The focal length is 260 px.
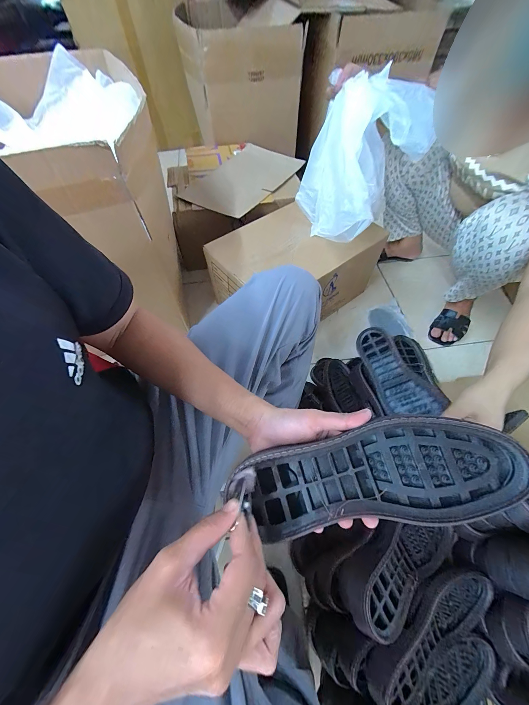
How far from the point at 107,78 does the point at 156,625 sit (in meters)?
1.065

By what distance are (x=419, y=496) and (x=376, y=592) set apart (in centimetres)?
25.1

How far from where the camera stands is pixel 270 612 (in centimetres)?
17.3

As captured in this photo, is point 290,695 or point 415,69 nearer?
point 290,695

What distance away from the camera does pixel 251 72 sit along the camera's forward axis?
0.843m

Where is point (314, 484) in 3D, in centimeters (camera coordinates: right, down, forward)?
(4.8, 12.5, 24.4)

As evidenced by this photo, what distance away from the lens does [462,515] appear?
0.226m

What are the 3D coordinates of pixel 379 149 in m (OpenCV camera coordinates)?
(0.256, -0.452, 0.573)

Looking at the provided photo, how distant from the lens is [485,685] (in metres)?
0.415

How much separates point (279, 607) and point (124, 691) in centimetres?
9.4

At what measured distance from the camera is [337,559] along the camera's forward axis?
455 millimetres

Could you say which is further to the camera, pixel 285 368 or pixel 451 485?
pixel 285 368

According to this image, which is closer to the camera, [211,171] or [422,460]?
[422,460]

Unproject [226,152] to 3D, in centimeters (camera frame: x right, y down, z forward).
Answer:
(-14.3, -74.8, 96.8)

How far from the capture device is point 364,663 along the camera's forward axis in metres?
0.375

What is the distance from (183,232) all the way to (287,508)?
844 millimetres

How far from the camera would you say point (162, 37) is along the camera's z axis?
91.2cm

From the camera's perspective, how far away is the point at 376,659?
36.9 cm

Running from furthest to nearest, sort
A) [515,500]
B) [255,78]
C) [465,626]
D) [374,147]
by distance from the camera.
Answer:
[255,78] → [374,147] → [465,626] → [515,500]

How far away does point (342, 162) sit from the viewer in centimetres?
56.1

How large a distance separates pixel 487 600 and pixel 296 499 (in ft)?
1.632

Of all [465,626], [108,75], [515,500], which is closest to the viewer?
[515,500]

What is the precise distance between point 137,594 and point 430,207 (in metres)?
1.020
